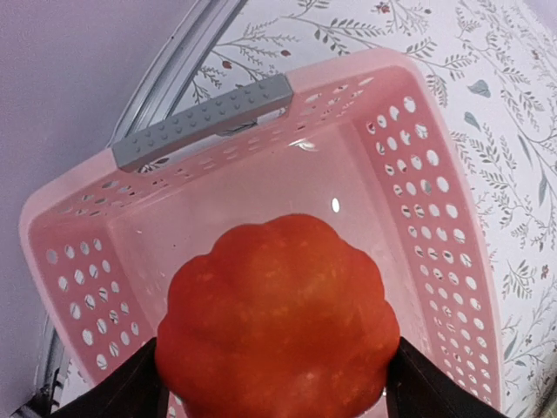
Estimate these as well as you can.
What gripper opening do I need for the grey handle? About 0.014 m
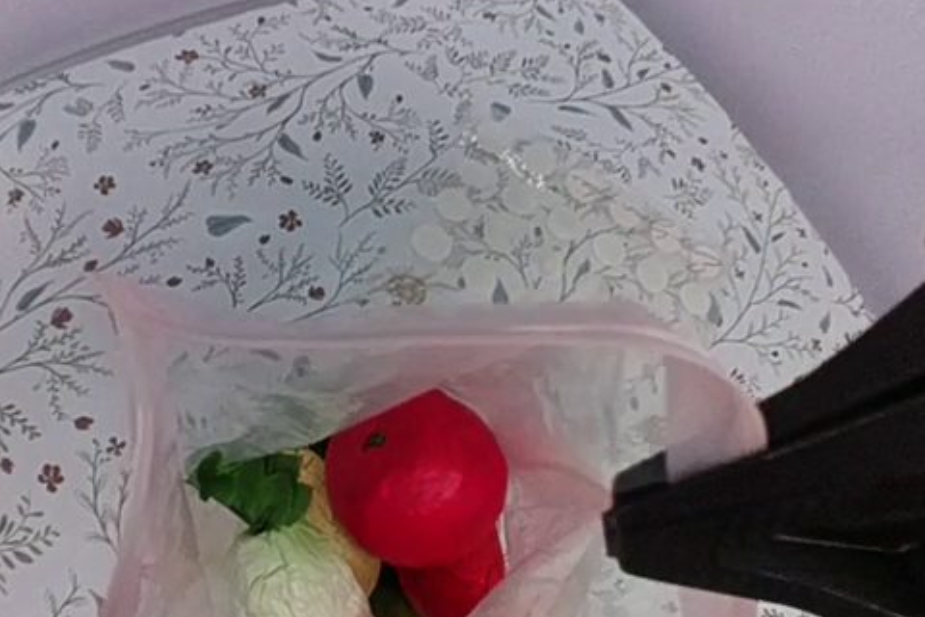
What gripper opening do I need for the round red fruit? About 0.070 m
